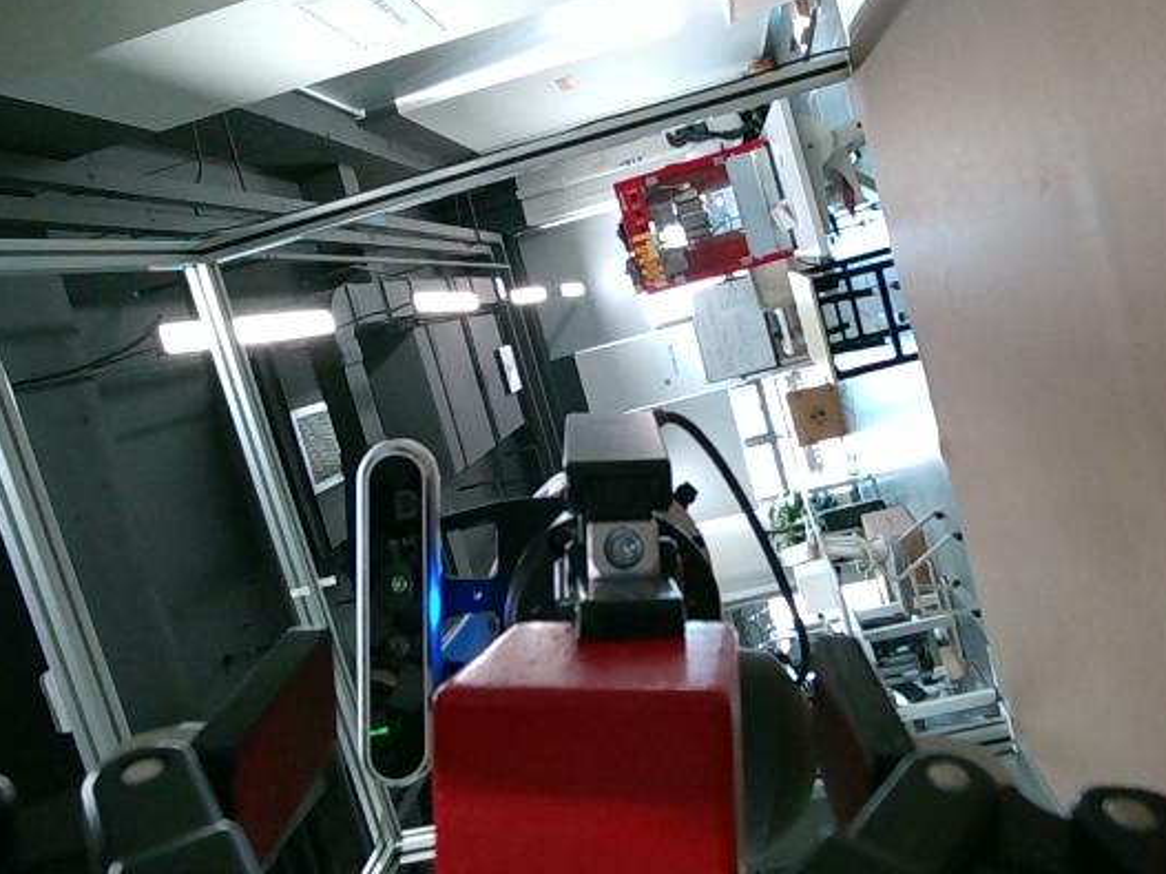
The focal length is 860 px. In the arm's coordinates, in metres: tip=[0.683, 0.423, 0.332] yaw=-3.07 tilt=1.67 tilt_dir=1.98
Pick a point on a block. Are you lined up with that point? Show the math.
Block: at (587, 764)
Where the gripper would land if it went straight down: (584, 657)
Offset right in the image ≈ -0.003 m
Offset up in the image ≈ 0.025 m (measured in the arm's xy plane; from this camera angle, the point appears below the landing spot)
Image right, in the arm's axes = (cos(yaw), sin(yaw)) = (cos(-3.07), sin(-3.07)) = (-0.997, -0.072)
Image up, in the arm's axes = (-sin(yaw), cos(yaw)) = (0.072, -0.997)
Move = offset right · image right + offset up · image up = -0.003 · (-0.997, -0.072) + 0.025 · (0.072, -0.997) = (0.005, -0.025) m
New position = tip + move = (0.683, 0.423) + (0.005, -0.025) = (0.688, 0.398) m
Length of the move = √(0.005² + (-0.025)²) = 0.025 m
Lined up (within 0.02 m)? 0.025 ≥ 0.02, so no
